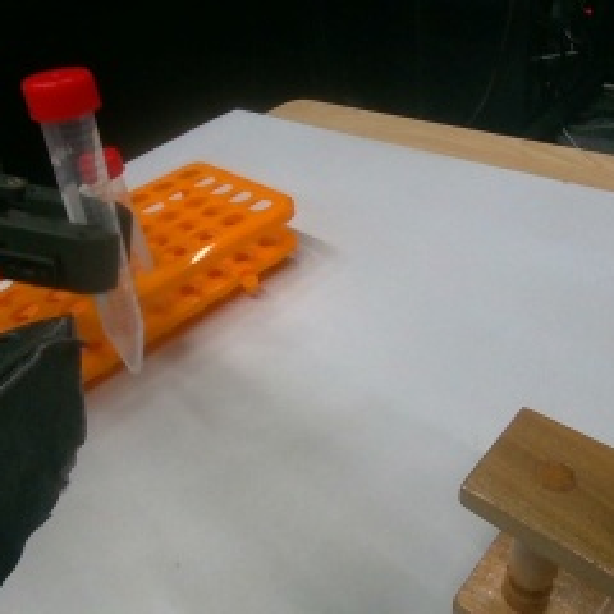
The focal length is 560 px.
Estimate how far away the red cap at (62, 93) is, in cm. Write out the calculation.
True size ≈ 2.1 cm
Edge pixels: (27, 101), (95, 87)
Size in the image = √((95 - 27)² + (101 - 87)²) = 69 px
Depth = focal length · true size / size in the image = 560 · 2.1 / 69 = 17.0 cm
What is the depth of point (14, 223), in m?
0.183
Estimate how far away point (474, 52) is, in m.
1.437
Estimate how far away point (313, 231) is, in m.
0.424
